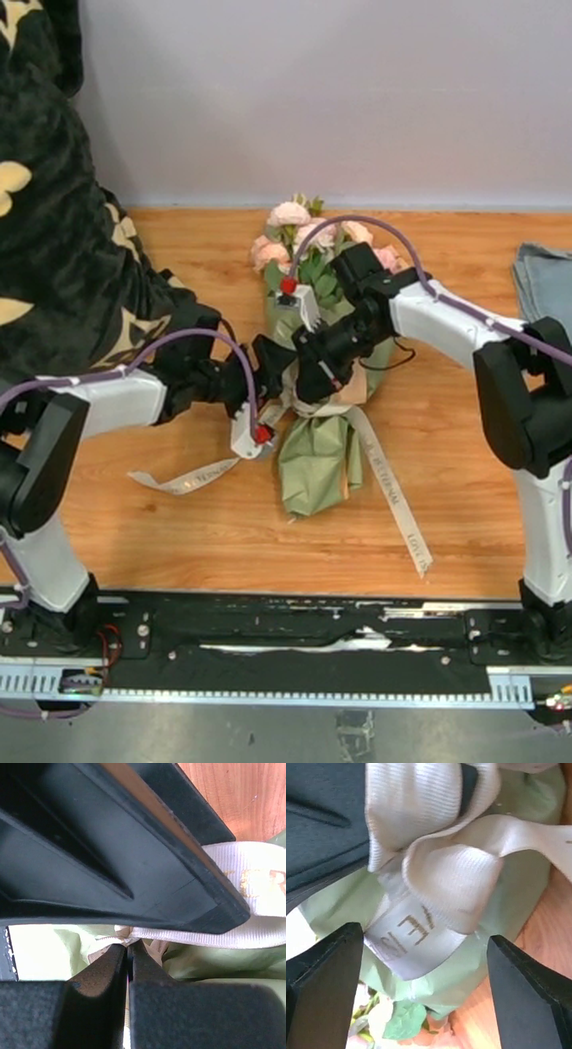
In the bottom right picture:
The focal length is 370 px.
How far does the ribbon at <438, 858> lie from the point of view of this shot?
10.0 cm
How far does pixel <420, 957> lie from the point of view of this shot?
12.3 cm
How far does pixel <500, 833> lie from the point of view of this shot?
10.7 cm
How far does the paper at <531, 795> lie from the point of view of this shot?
13.0 cm
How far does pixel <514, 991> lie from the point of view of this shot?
10.1 cm
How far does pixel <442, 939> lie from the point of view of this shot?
11.8 cm
